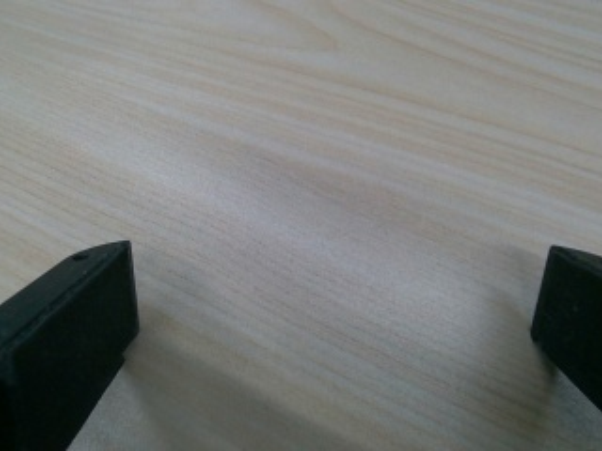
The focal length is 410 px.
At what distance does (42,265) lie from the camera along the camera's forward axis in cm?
10.5

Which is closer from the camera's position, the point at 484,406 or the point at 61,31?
the point at 484,406

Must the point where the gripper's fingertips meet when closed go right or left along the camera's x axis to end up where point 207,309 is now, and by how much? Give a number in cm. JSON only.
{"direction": "left", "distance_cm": 2.9}

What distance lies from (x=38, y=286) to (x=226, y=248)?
0.05 metres

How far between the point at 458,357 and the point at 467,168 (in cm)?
5.4

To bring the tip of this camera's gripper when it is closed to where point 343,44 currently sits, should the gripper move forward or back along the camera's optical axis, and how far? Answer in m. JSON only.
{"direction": "forward", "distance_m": 0.028}

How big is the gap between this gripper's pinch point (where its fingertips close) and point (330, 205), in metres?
0.01

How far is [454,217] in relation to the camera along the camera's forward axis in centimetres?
11.2

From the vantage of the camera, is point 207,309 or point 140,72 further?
point 140,72

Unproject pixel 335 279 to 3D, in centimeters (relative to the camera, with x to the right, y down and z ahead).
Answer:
(0.9, 1.4, 10.4)

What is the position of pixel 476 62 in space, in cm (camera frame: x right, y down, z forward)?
(5.9, -5.5, 13.8)

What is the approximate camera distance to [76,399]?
0.211 ft

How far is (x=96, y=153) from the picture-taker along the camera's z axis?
0.394 feet

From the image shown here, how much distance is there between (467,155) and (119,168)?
0.335ft

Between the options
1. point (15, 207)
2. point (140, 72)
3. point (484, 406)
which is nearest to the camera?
point (484, 406)

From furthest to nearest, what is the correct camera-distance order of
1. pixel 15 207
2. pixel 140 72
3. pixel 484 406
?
pixel 140 72 > pixel 15 207 > pixel 484 406

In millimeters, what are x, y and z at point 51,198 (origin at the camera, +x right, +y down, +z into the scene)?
(-70, -8, 113)

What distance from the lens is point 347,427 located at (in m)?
0.09

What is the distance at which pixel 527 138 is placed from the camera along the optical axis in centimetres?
12.4

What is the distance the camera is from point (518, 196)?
0.12 metres

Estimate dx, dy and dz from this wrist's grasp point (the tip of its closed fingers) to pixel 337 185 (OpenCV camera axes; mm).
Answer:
(4, -18, 3)

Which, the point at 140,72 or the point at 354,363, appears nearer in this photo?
the point at 354,363

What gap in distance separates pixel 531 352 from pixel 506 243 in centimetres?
2.8

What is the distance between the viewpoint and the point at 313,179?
117 millimetres

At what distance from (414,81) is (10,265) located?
130mm

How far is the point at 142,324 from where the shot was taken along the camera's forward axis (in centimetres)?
9.8

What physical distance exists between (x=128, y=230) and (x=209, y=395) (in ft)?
0.16
